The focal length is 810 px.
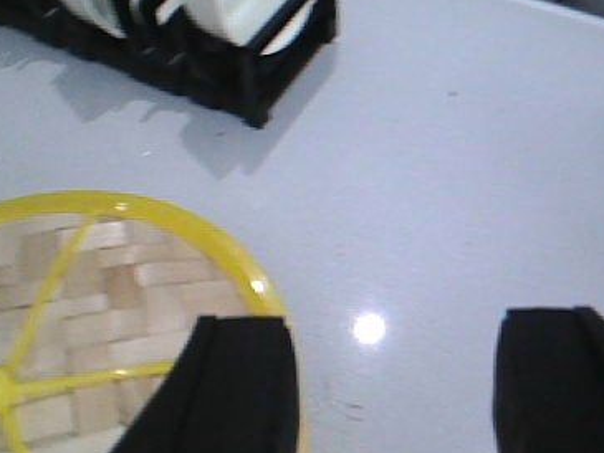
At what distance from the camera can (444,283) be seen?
1.738 ft

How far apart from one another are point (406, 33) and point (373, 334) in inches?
11.00

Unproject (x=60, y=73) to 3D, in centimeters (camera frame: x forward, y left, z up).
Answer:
(66.0, 19.0, 12.2)

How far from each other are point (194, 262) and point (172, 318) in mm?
33

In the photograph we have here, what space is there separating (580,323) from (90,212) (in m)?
0.310

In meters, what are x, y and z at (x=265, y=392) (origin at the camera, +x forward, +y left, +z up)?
(0.100, 0.004, -0.020)

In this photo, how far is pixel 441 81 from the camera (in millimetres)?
634

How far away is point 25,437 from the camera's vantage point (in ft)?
1.042

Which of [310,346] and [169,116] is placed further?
[169,116]

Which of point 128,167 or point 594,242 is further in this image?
point 128,167

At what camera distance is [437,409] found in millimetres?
482

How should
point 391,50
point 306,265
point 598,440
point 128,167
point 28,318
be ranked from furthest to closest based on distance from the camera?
point 391,50
point 128,167
point 306,265
point 28,318
point 598,440

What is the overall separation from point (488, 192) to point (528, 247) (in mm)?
51

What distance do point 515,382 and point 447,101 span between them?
0.536 m

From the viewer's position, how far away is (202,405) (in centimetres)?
9.8

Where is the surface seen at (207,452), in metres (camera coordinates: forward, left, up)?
(0.090, 0.010, -0.023)

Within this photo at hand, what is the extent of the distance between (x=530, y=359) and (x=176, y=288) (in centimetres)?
27.4

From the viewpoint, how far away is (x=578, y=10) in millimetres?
721

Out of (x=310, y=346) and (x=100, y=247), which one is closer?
(x=100, y=247)

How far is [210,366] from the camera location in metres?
0.106

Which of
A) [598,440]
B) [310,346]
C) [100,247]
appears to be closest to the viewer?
[598,440]

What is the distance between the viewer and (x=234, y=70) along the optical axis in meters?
0.607

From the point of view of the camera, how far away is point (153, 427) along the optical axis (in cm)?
9.5
